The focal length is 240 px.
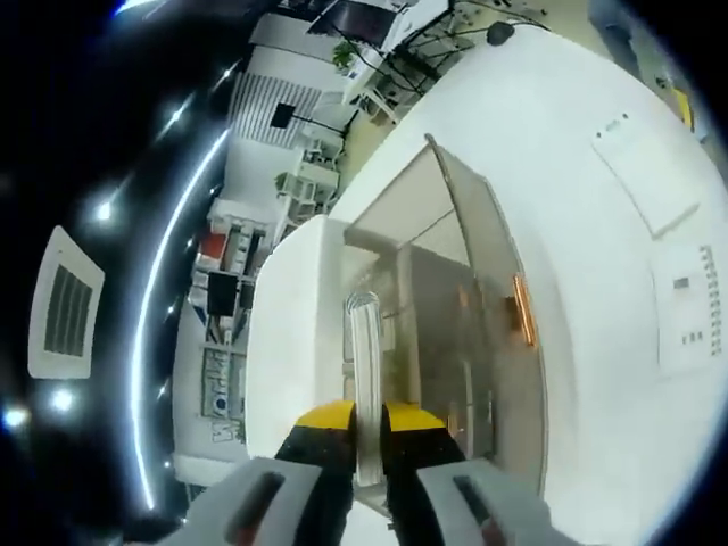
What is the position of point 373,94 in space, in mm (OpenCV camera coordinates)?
(41, -1690, 1587)

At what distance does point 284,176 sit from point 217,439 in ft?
16.824

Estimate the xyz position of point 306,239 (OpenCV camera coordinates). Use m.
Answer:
(-0.053, -0.042, 0.198)

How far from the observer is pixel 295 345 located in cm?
16.7

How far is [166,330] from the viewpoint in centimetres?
328.6

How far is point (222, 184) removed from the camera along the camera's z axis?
14.667ft

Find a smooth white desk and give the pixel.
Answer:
[592,171]

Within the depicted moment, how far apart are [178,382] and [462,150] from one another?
5.437 meters

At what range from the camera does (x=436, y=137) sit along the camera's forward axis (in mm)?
433

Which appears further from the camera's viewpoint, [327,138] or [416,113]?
[327,138]

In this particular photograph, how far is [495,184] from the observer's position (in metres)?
0.295

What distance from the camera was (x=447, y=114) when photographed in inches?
15.97

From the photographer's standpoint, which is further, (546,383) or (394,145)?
(394,145)

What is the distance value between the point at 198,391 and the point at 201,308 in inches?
67.53

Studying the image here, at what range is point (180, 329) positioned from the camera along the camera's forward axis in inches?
146.83

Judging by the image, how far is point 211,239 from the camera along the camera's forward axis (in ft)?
14.340

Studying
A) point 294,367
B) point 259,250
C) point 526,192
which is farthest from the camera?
point 259,250

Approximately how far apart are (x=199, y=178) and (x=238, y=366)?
3.756 meters
